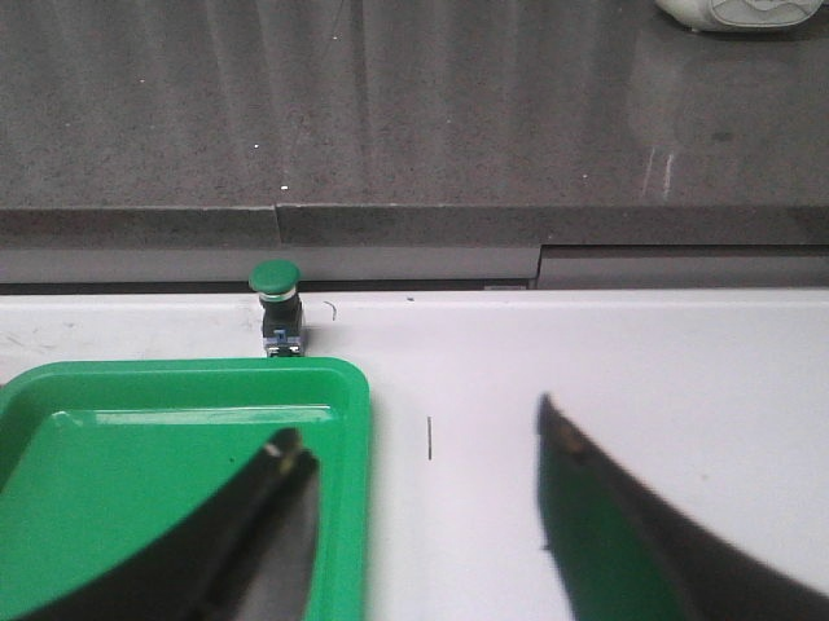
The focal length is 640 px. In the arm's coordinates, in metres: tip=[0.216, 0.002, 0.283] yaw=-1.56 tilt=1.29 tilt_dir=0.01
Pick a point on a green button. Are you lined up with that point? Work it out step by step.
Green button: at (272, 277)
Going straight down, the gripper lands: below the picture
Error right in the picture ≈ -0.114 m
Error up in the picture ≈ 0.318 m
Picture right, in the arm's axes = (cos(yaw), sin(yaw)) = (cos(-1.56), sin(-1.56)) = (0.011, -1.000)
Picture up, in the arm's axes = (-sin(yaw), cos(yaw)) = (1.000, 0.011)
Move = error right × picture right + error up × picture up = -0.114 × (0.011, -1.000) + 0.318 × (1.000, 0.011) = (0.317, 0.117) m
New position = tip + move = (0.216, 0.002) + (0.317, 0.117) = (0.533, 0.119) m
Length of the move = √(0.317² + 0.117²) = 0.338 m
Lined up (within 0.02 m)? 0.338 ≥ 0.02, so no
